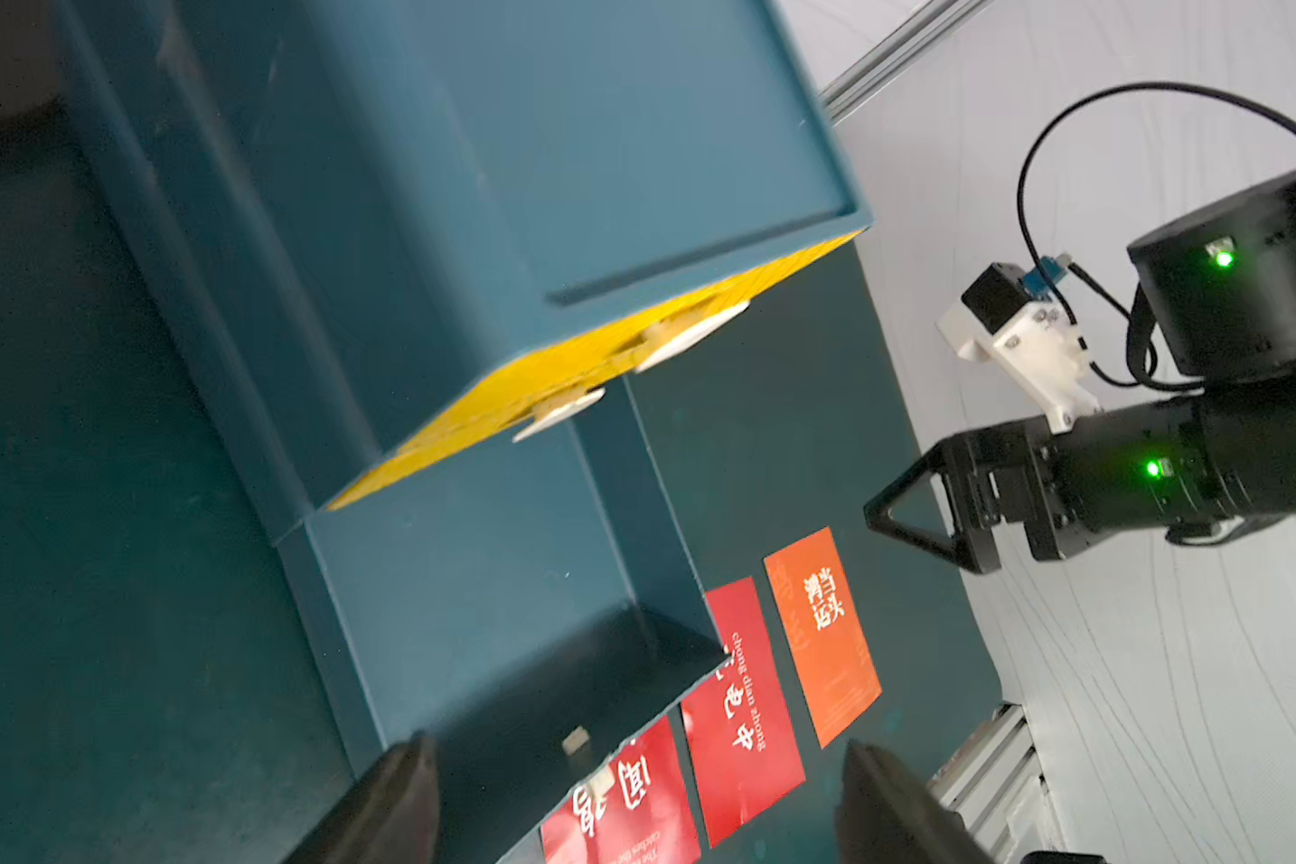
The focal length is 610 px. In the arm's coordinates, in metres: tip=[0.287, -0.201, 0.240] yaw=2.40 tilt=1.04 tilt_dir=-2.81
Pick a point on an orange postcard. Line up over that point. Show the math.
Orange postcard: pixel (809, 585)
Going straight down, the gripper lands at: (306, 733)
Error right in the picture ≈ 0.357 m
Error up in the picture ≈ 0.097 m
Picture right, in the arm's axes = (cos(yaw), sin(yaw)) = (cos(2.40), sin(2.40)) = (-0.737, 0.675)
Picture up, in the arm's axes = (-sin(yaw), cos(yaw)) = (-0.675, -0.737)
Move = error right · picture right + error up · picture up = 0.357 · (-0.737, 0.675) + 0.097 · (-0.675, -0.737) = (-0.329, 0.169) m
Target = tip + move = (0.287, -0.201) + (-0.329, 0.169) = (-0.042, -0.032) m
Length of the move = √((-0.329)² + 0.169²) = 0.370 m
Already lined up (within 0.02 m)? 0.370 ≥ 0.02, so no
